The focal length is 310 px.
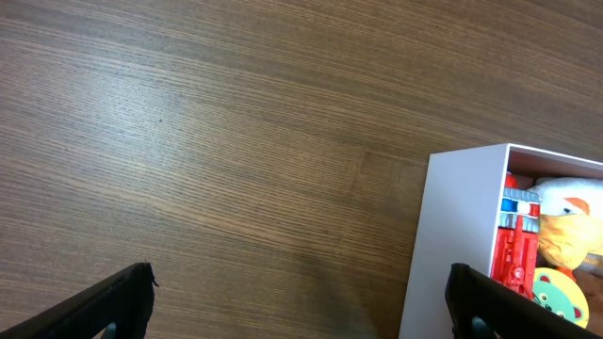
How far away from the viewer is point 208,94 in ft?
0.848

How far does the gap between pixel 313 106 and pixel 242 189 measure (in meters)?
0.094

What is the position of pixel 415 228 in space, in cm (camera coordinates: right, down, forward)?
(10.2, 5.2, 27.5)

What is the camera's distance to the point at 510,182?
229 millimetres

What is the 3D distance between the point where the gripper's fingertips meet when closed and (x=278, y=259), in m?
0.172

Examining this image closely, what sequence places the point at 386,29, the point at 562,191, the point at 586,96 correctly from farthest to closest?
the point at 586,96
the point at 386,29
the point at 562,191

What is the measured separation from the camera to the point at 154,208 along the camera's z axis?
0.250 meters

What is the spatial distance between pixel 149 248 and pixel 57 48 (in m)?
0.179

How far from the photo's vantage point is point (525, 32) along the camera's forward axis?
11.58 inches

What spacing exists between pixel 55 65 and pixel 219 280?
22.0cm

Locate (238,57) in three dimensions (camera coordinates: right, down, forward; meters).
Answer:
(-0.055, -0.097, 0.262)

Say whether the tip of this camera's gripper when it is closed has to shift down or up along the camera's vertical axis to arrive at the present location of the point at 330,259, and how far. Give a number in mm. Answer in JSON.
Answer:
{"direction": "down", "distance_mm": 44}

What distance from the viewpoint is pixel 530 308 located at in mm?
65

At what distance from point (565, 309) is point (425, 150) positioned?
156 mm

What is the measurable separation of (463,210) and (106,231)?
0.903 feet

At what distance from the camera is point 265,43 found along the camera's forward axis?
0.871ft

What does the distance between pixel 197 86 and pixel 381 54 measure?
165 millimetres

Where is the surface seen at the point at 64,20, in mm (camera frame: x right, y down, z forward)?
(-194, -123, 247)

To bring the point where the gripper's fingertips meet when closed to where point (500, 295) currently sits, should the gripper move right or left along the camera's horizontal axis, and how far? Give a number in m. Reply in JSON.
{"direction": "right", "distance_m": 0.048}

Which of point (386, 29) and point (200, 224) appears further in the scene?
point (386, 29)

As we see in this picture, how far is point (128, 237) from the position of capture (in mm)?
247

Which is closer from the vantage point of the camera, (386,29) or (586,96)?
(386,29)

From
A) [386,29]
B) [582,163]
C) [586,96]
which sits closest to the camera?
[582,163]

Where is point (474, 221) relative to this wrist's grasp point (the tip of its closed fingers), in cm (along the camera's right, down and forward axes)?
(11.6, 0.1, 10.9)

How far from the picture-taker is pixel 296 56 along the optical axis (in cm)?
26.8

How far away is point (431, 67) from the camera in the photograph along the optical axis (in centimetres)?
28.2
